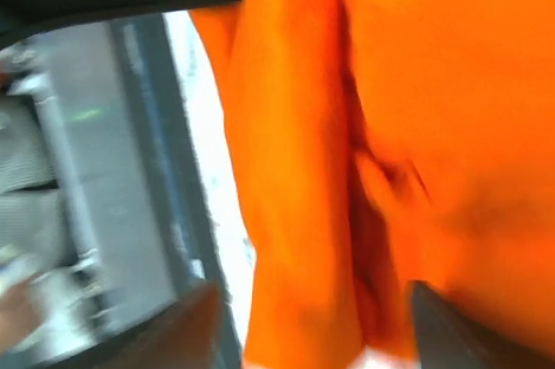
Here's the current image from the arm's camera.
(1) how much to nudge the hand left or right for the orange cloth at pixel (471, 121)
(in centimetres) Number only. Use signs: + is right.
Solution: +4.5
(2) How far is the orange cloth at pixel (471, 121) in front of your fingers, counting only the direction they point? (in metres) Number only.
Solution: 0.024
